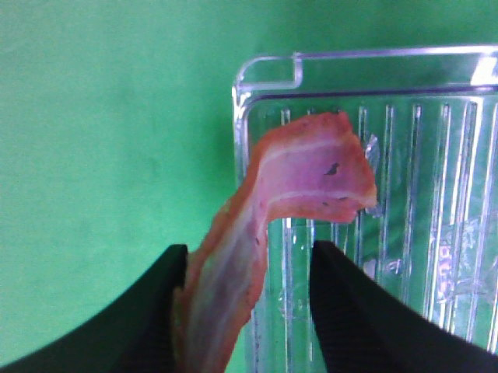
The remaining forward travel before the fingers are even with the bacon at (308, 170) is 6 cm.
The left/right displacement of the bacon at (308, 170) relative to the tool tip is 3 cm to the right.
